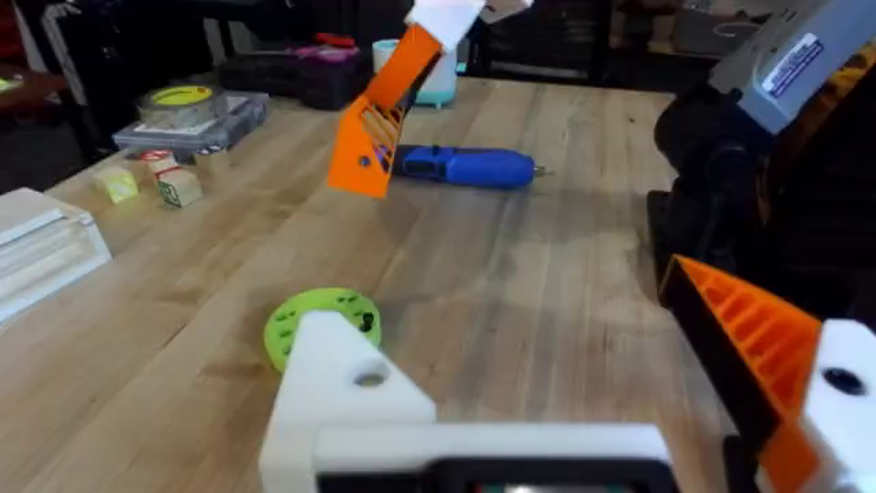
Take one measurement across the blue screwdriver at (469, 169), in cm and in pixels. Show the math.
Actual size ~ 4.4 cm
Opposite edges: (468, 186), (471, 147)
Size in pixels = sqrt((471 - 468)**2 + (186 - 147)**2) = 39 px
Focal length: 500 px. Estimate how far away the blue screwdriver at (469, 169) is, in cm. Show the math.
Depth = focal length * actual size / size in pixels = 500 * 4.4 / 39 = 56.4 cm
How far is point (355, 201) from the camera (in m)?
0.57
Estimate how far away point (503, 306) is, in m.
0.43
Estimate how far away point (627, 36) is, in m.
1.78
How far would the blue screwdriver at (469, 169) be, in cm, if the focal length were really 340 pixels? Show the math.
Depth = focal length * actual size / size in pixels = 340 * 4.4 / 39 = 38.4 cm
